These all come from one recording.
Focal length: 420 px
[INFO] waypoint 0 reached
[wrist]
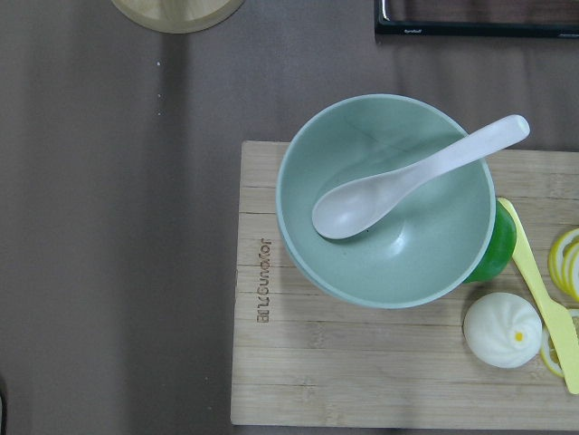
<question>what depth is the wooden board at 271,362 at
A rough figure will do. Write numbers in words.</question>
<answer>fourteen inches</answer>
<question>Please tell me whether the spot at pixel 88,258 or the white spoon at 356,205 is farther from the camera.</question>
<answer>the spot at pixel 88,258</answer>
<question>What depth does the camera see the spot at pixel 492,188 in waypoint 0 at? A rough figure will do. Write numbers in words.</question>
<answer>ten inches</answer>
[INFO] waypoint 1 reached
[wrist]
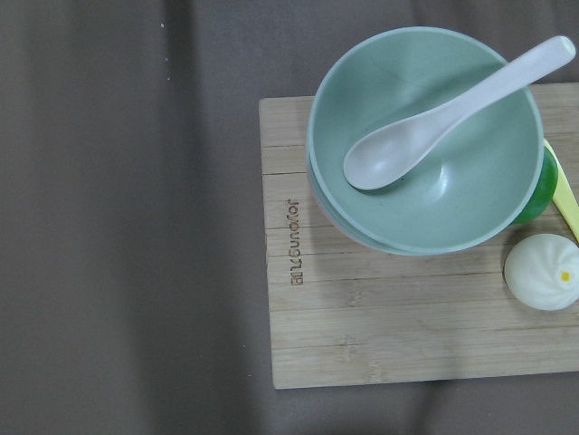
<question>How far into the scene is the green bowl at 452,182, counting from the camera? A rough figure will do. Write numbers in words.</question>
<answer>eleven inches</answer>
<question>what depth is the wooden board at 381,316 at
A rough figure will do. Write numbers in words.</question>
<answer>fourteen inches</answer>
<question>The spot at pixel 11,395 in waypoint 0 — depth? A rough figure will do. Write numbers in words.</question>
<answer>fourteen inches</answer>
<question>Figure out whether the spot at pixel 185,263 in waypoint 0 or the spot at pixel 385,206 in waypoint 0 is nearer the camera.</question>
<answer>the spot at pixel 385,206 in waypoint 0</answer>
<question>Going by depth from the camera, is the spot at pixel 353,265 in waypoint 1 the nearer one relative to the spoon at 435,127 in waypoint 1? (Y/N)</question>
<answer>N</answer>
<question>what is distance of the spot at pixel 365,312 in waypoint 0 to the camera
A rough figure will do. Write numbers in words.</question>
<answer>fourteen inches</answer>
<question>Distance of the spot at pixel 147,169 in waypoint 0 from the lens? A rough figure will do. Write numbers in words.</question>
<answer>fifteen inches</answer>
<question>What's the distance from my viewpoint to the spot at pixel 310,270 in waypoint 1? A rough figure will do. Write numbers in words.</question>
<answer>fourteen inches</answer>
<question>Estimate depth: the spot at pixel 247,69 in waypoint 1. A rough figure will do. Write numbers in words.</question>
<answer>fourteen inches</answer>
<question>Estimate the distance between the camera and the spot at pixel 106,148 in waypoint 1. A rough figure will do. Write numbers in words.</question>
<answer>fourteen inches</answer>
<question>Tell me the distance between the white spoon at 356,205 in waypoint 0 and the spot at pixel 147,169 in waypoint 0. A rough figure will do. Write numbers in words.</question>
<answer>eight inches</answer>
